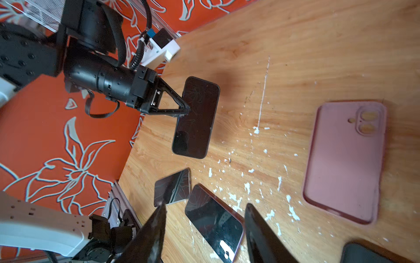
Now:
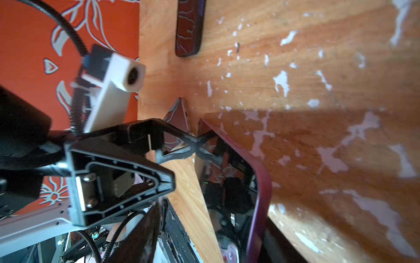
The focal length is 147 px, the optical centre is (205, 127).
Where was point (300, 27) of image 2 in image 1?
[255, 169]
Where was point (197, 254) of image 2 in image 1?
out of view
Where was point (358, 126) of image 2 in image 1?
[269, 214]
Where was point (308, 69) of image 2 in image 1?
[256, 187]
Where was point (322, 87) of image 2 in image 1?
[260, 196]
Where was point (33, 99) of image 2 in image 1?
[41, 126]
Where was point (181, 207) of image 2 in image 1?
[168, 251]
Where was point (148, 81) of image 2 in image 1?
[153, 139]
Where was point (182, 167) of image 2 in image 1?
[176, 217]
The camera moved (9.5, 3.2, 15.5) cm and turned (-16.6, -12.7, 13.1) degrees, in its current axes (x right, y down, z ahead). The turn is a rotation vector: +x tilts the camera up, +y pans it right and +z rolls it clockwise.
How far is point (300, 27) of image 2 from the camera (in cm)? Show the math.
Match in image 1: (255, 169)
Lens distortion: small, but non-square pixels can throw off triangulation
Depth ≈ 10.4 cm
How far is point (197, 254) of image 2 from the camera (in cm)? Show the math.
Match in image 1: out of view, so can't triangulate
Depth ≈ 23.2 cm
